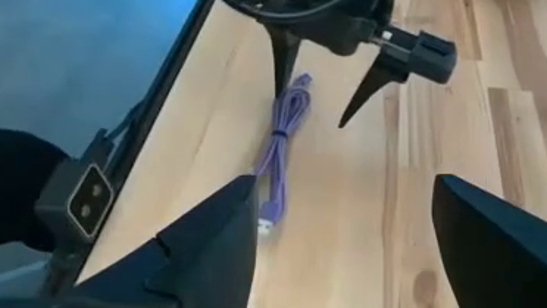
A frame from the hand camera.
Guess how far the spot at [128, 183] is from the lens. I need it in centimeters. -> 41.3 cm or so.
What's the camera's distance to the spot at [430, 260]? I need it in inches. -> I'd estimate 13.9 in.
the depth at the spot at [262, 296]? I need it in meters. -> It's 0.346 m away.
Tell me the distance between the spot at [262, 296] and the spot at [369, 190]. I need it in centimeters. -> ~12.2 cm
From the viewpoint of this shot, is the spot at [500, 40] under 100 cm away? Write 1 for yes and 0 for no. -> 1
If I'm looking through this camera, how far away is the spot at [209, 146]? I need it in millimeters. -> Roughly 435 mm from the viewpoint.
